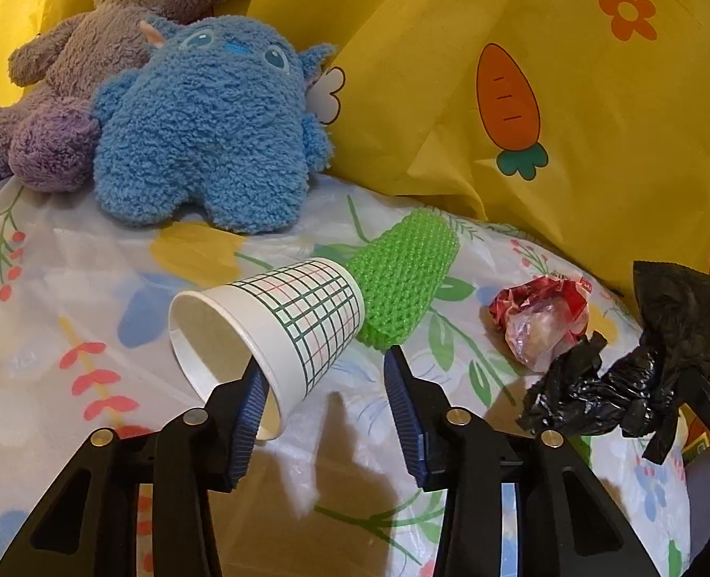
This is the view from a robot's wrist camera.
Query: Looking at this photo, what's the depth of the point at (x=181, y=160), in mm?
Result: About 181 millimetres.
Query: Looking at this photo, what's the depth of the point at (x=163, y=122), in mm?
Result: About 164 millimetres.
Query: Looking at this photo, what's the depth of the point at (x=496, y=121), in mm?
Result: About 308 millimetres.
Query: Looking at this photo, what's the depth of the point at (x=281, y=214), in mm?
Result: About 225 millimetres.
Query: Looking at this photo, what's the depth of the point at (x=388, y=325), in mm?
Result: About 189 millimetres.
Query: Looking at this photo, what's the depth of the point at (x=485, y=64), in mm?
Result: About 256 millimetres.
